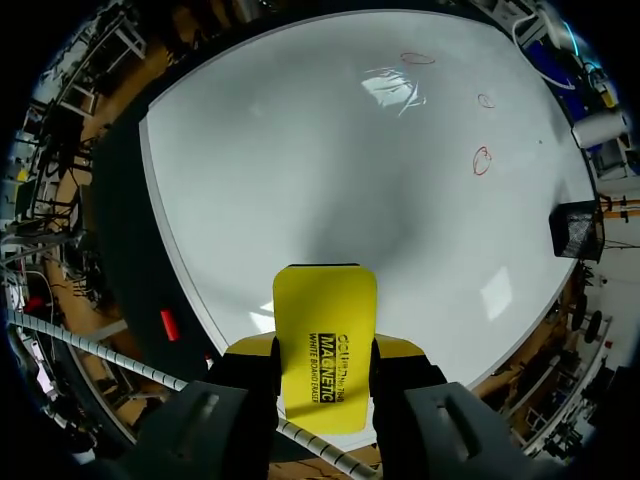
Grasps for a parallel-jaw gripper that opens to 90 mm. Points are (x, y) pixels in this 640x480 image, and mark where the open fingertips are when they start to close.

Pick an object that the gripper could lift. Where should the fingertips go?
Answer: [[163, 301], [179, 344]]

